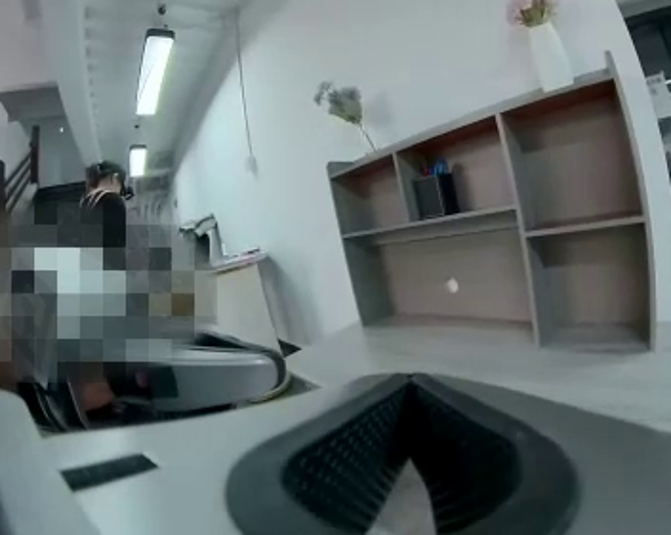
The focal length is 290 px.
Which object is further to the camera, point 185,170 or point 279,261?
point 185,170

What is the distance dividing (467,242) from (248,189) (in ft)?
3.035

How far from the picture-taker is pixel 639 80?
0.188m

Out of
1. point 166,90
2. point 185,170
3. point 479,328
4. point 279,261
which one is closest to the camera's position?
point 479,328

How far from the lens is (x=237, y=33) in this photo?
0.998 m

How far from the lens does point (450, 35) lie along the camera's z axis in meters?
0.375

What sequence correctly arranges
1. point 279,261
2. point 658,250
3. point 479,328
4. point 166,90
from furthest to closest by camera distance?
1. point 166,90
2. point 279,261
3. point 479,328
4. point 658,250

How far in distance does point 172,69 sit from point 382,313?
5.293 ft

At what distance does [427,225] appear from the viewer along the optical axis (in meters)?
0.451

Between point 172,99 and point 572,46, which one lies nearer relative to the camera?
point 572,46

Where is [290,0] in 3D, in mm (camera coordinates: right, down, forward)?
(-187, -802, 691)

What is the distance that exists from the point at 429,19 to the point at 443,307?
0.558 metres

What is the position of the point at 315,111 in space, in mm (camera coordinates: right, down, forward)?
(-67, -407, 706)

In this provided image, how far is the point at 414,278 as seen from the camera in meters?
0.573

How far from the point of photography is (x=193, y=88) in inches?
58.91

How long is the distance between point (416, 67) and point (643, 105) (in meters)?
0.390

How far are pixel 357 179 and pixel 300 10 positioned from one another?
58.1cm

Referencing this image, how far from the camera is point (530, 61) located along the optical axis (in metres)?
0.292

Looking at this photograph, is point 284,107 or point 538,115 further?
point 284,107

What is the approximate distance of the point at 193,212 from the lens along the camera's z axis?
1953mm

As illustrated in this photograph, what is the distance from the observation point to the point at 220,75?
1.190m

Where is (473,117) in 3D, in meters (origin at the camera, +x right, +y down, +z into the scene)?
(0.179, -0.203, 0.322)

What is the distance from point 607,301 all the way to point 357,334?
44.9cm
